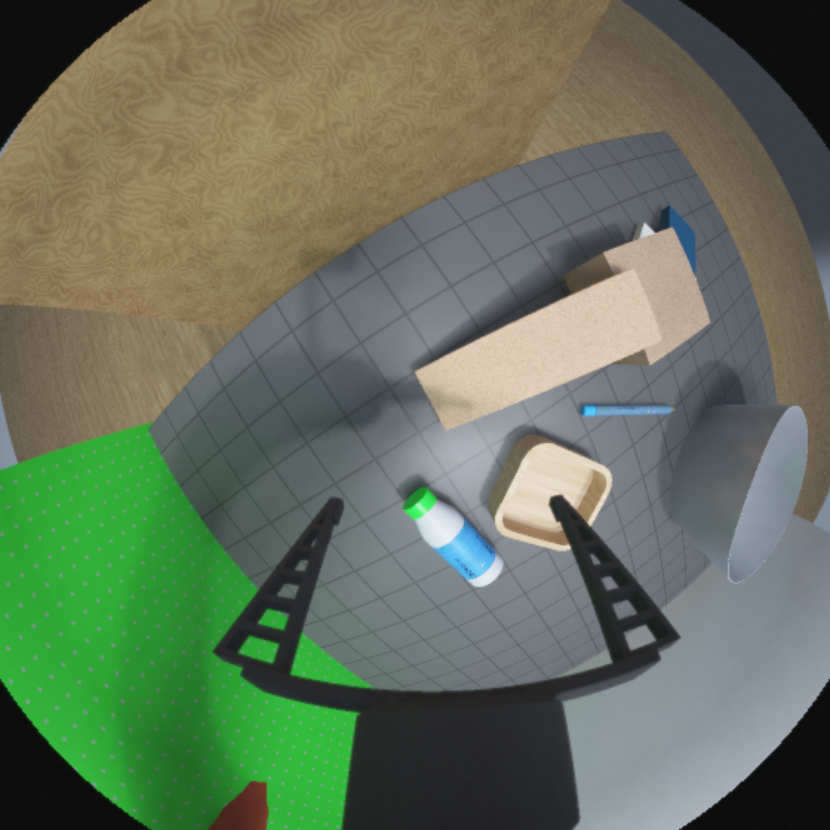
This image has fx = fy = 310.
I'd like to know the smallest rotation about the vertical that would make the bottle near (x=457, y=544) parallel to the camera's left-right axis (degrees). 50
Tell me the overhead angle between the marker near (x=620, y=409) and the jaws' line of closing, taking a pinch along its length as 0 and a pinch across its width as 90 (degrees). 0
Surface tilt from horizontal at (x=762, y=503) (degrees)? 82
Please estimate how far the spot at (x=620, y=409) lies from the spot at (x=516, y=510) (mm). 152
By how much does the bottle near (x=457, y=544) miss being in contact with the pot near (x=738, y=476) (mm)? 244
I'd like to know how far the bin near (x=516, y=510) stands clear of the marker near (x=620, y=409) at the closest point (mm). 36
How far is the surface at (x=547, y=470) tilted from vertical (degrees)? 90
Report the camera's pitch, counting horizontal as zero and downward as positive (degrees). 81
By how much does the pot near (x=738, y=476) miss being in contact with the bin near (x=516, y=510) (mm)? 131
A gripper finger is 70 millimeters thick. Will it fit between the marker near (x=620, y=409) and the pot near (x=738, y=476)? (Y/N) N
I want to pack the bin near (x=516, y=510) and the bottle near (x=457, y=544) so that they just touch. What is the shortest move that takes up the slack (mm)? 19
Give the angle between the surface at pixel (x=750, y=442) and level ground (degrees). 84
